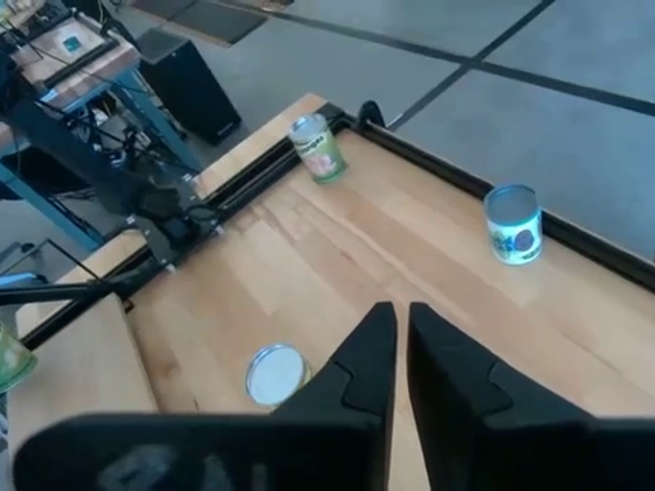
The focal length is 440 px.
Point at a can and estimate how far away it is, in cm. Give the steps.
Pixel: (310, 135)
Edge pixels: (301, 116), (332, 179)
Size in pixels = √((332 − 301)² + (179 − 116)²) = 70 px
Actual size ≈ 11.7 cm
Distance = focal length × actual size ÷ size in pixels = 440 × 11.7 ÷ 70 = 73.5 cm
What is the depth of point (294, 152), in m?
0.851
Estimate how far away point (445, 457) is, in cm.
6.9
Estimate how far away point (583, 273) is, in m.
0.520
